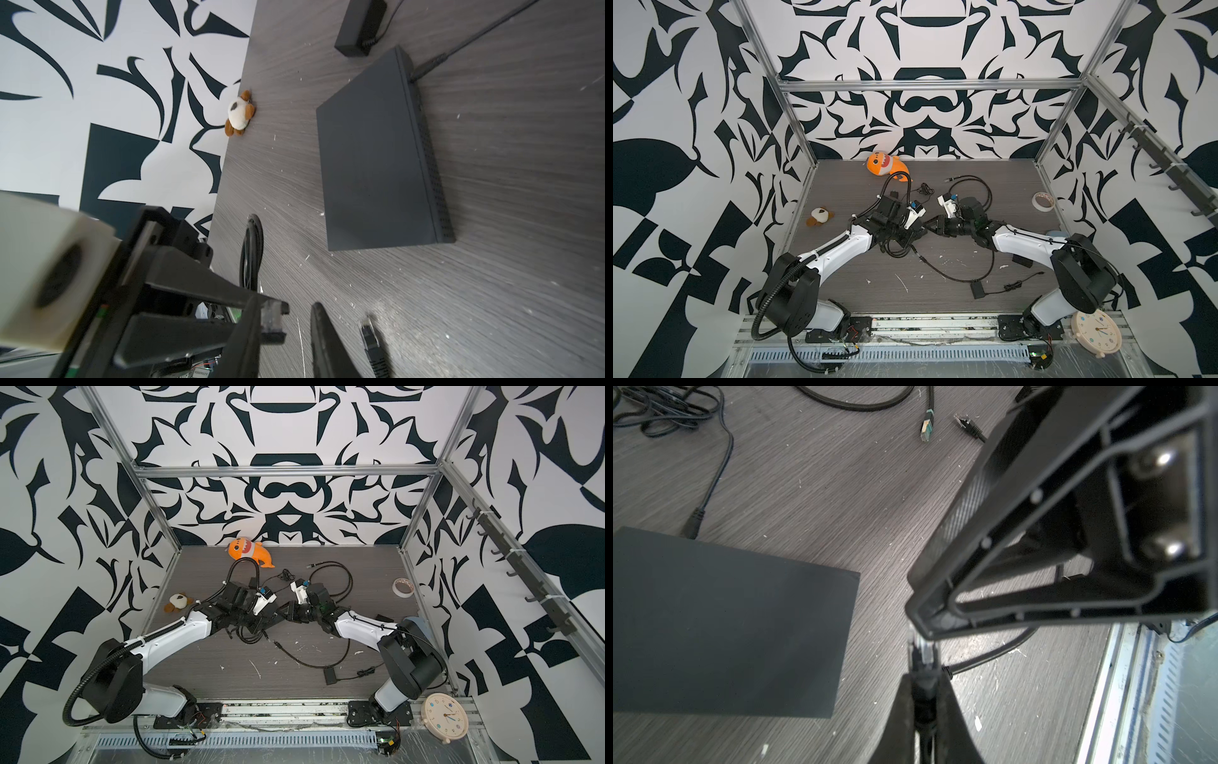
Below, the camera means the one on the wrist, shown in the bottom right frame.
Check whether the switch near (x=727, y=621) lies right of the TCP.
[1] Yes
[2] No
2
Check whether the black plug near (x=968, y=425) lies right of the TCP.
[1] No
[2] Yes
2
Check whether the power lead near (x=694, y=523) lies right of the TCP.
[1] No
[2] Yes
1
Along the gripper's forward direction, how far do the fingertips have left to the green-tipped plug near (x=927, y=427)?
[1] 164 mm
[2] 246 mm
2
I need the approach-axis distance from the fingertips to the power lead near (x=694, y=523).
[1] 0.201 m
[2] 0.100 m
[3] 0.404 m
2
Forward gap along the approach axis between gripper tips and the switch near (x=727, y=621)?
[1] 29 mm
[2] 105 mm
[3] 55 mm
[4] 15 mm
3
